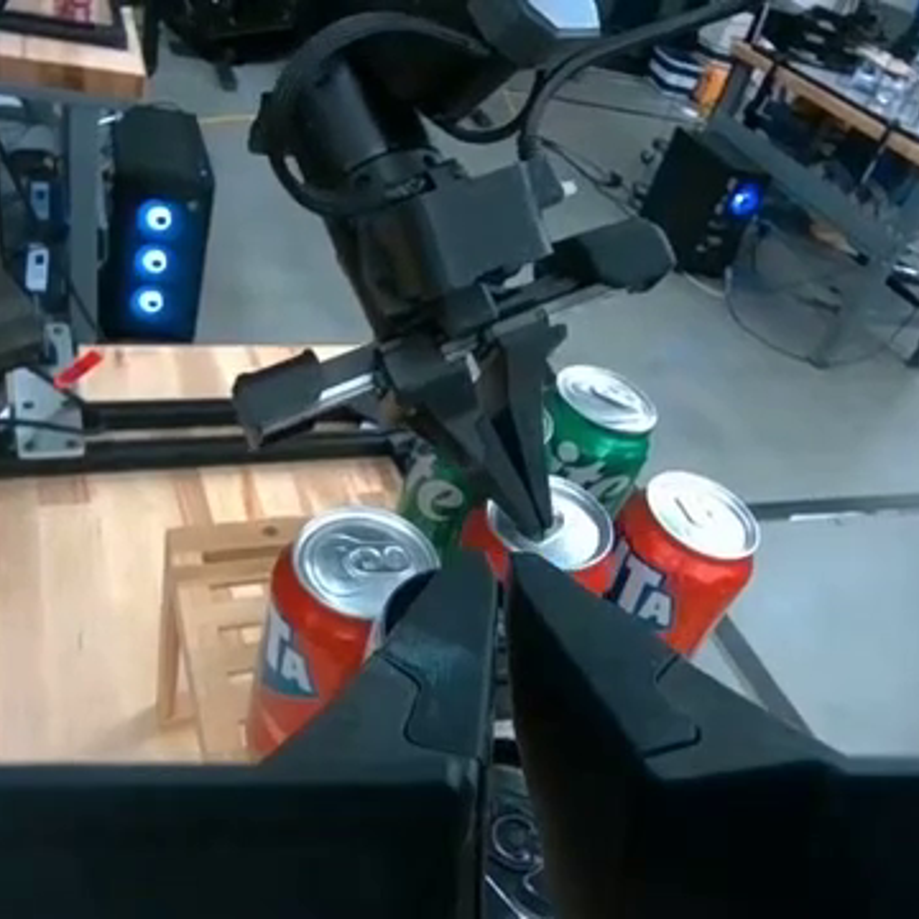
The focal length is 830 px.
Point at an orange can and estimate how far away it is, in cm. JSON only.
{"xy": [358, 550], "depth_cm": 30.5}
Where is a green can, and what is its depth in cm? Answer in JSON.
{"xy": [603, 412], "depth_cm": 41.6}
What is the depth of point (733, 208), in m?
3.326
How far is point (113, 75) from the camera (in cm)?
140.3
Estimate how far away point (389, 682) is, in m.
0.070
